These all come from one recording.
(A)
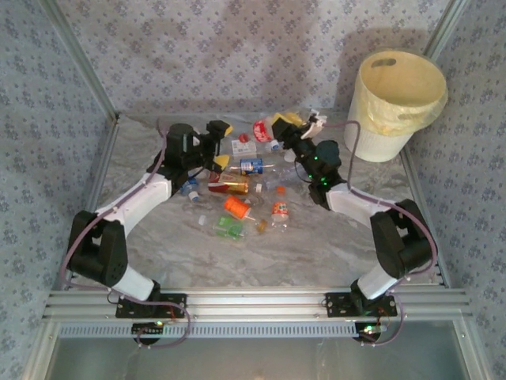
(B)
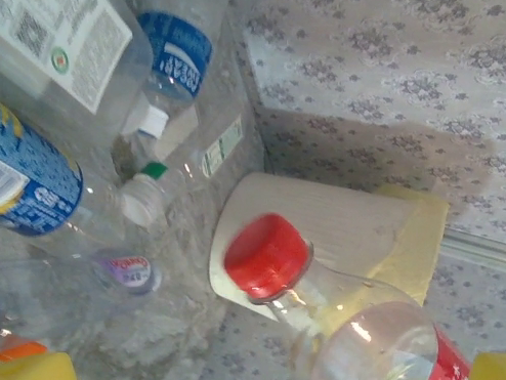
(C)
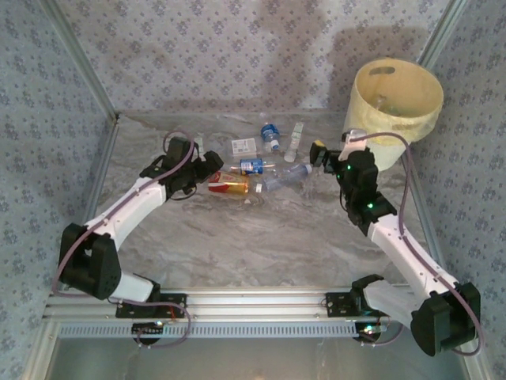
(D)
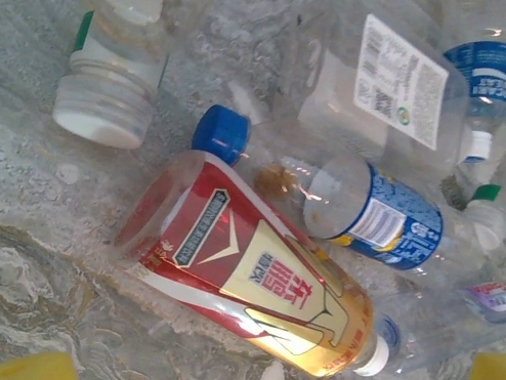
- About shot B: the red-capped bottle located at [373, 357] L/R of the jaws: right
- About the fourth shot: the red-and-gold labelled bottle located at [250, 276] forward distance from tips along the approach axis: 8.6 centimetres
